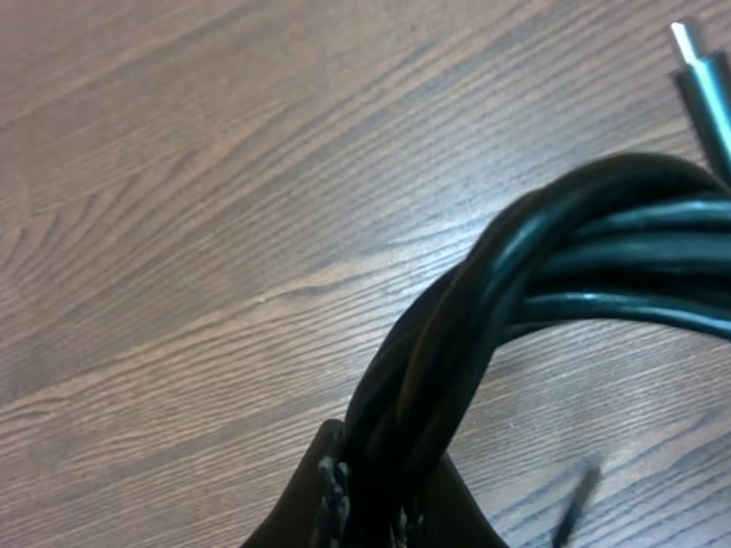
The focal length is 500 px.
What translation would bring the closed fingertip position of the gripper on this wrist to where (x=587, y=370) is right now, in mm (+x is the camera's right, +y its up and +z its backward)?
(127, -23, -189)

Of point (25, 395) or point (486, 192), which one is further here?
point (25, 395)

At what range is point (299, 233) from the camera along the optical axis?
0.335 m

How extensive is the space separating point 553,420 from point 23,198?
410 millimetres

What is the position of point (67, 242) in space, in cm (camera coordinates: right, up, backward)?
(-21.9, 2.3, -37.2)

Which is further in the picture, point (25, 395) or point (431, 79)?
point (25, 395)

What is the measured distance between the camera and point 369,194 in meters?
0.328

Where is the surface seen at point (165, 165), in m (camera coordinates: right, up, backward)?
(-0.145, 0.079, -0.364)

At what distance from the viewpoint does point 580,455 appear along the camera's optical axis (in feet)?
0.913

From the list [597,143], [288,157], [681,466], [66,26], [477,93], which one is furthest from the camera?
[66,26]

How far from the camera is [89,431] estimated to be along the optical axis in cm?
34.6

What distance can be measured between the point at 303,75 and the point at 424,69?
8.5 cm

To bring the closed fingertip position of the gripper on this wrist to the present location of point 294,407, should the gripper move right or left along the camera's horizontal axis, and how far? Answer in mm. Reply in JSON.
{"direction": "left", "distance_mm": 49}

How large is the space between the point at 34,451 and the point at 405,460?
1.241ft

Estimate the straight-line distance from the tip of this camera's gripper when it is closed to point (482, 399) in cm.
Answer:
21.4

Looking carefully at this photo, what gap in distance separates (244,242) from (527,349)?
19.8 centimetres

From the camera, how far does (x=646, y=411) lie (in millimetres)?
274

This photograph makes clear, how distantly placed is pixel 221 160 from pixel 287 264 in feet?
0.300

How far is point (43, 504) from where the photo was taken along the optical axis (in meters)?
0.346

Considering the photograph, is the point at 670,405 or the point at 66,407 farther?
the point at 66,407

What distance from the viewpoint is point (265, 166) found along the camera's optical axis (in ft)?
1.138

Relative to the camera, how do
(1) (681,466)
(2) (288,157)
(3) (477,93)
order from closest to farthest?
1. (1) (681,466)
2. (3) (477,93)
3. (2) (288,157)

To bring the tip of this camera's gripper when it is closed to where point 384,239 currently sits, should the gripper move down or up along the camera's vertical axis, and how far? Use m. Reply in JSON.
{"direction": "up", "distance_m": 0.056}

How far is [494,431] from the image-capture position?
29.1cm

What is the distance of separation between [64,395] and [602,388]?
0.357 m

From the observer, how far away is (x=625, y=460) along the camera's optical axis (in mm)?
273

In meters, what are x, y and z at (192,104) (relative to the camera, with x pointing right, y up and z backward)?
(-0.126, 0.124, -0.367)
